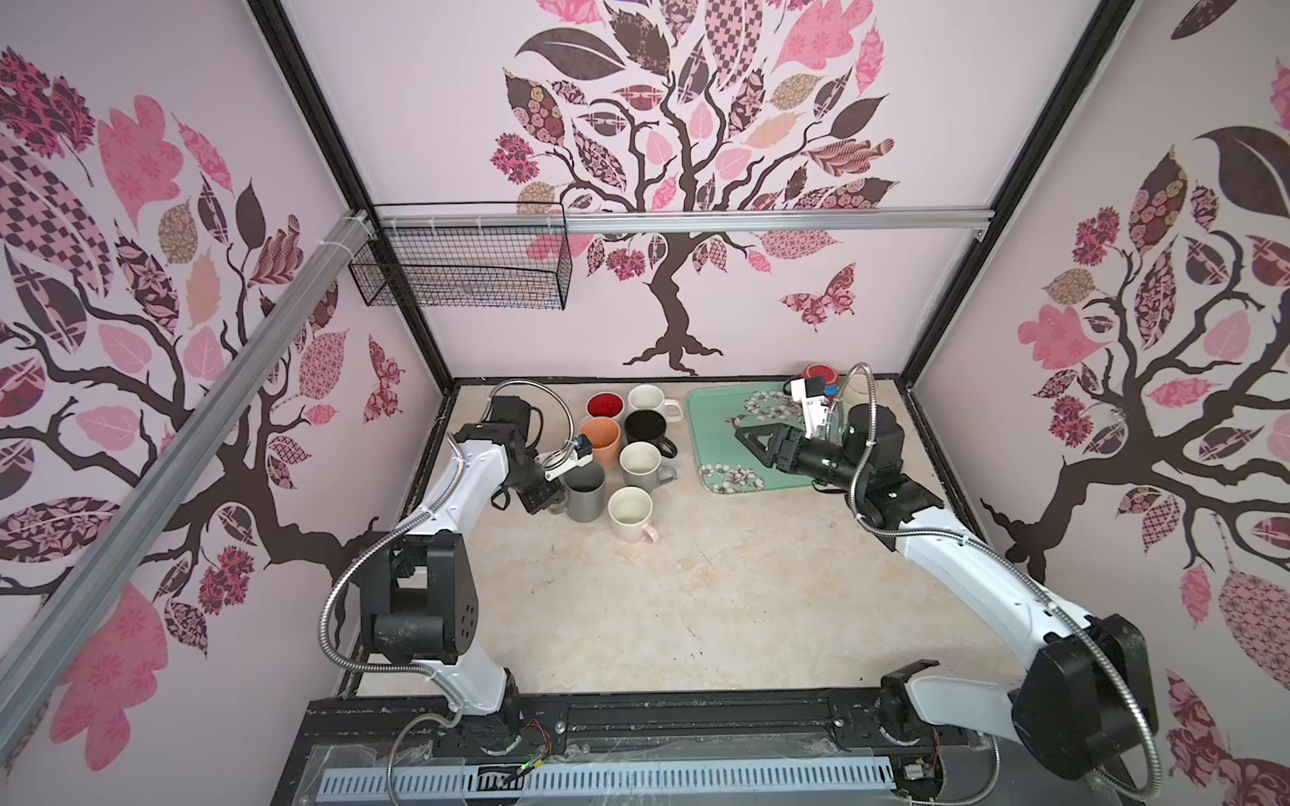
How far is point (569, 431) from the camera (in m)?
0.79
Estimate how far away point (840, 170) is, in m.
0.90
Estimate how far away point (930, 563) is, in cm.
54.8
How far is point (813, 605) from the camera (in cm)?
87.8
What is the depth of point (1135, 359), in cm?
69.1
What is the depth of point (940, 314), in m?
1.11
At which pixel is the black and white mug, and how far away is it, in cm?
(641, 426), 101.6 cm
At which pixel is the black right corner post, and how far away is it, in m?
(1065, 100), 0.779 m
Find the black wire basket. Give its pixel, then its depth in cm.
(518, 254), 96.1 cm
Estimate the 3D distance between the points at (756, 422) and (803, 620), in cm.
45.1
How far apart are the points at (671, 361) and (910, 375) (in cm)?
61.5
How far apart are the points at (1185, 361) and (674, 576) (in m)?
0.80
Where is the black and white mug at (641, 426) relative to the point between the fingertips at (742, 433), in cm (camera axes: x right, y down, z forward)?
-16.8, -1.1, 25.0
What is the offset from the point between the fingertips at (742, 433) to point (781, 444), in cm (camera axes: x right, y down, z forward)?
4.0, 1.5, -8.3
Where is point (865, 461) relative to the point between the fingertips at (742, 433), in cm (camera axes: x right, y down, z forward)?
12.4, 3.1, -16.2
